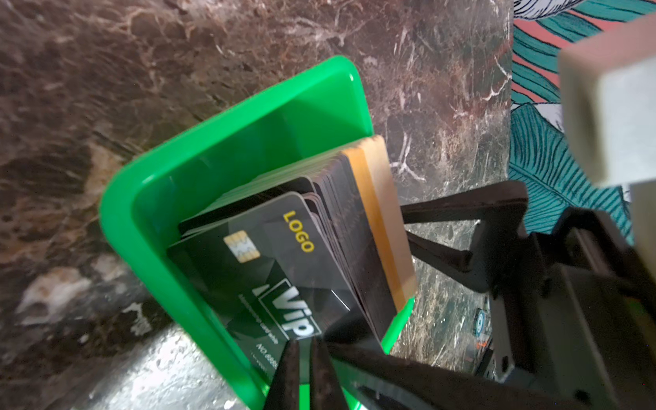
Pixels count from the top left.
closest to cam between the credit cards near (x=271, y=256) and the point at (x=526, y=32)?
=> the credit cards near (x=271, y=256)
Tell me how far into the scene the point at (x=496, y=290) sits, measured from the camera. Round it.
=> 16 centimetres
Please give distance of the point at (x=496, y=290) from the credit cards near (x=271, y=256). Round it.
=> 14 centimetres
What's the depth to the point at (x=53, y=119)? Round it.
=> 7 centimetres
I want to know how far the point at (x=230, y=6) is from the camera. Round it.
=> 10 centimetres
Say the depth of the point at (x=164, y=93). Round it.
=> 9 centimetres
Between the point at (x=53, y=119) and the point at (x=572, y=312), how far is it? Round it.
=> 17 centimetres
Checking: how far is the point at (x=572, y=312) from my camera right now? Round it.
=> 10 centimetres
